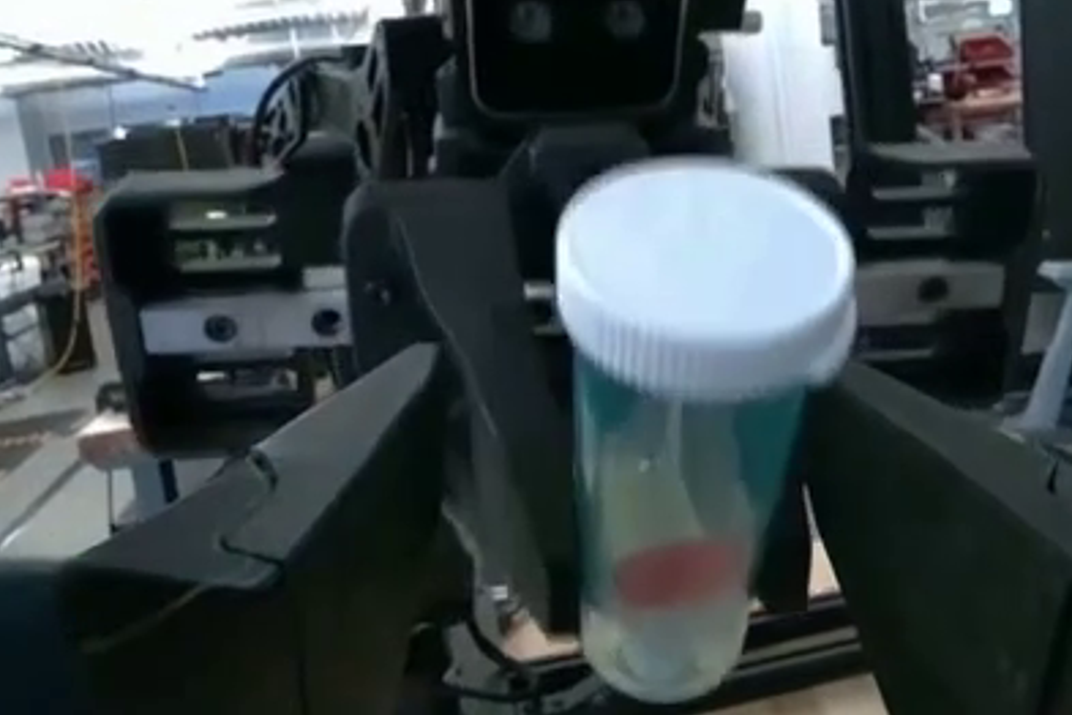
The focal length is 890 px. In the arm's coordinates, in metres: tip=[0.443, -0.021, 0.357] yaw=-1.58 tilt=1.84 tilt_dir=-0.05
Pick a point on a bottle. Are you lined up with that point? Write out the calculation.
Bottle: at (705, 255)
Where the gripper would land, going straight down: (672, 622)
Gap right in the image ≈ 0.007 m
Gap up in the image ≈ -0.021 m (as if seen from straight overhead; perspective puts the point's pixel above the landing spot)
Image right, in the arm's axes = (cos(yaw), sin(yaw)) = (cos(-1.58), sin(-1.58)) = (-0.009, -1.000)
Image up, in the arm's axes = (-sin(yaw), cos(yaw)) = (1.000, -0.009)
Move = gap right · image right + gap up · image up = 0.007 · (-0.009, -1.000) + (-0.021) · (1.000, -0.009) = (-0.021, -0.007) m
Goal = tip + move = (0.443, -0.021) + (-0.021, -0.007) = (0.422, -0.028) m
Distance to move = √((-0.021)² + (-0.007)²) = 0.022 m
Lined up (within 0.02 m)? 0.022 ≥ 0.02, so no
